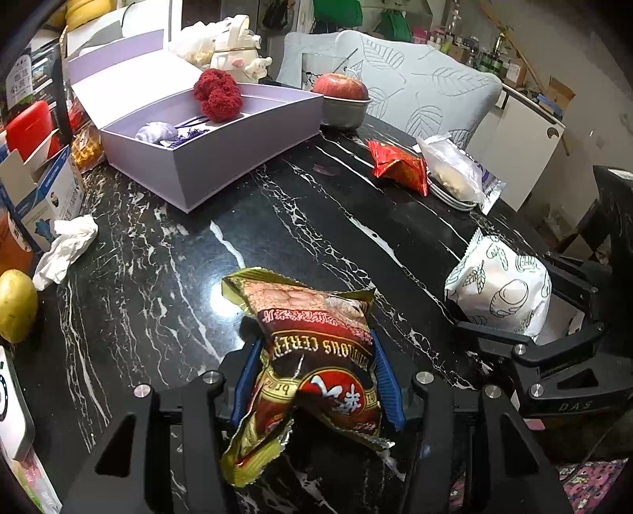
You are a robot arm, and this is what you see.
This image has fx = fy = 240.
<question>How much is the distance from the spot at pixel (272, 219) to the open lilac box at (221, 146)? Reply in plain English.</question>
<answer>Straight line: 78 millimetres.</answer>
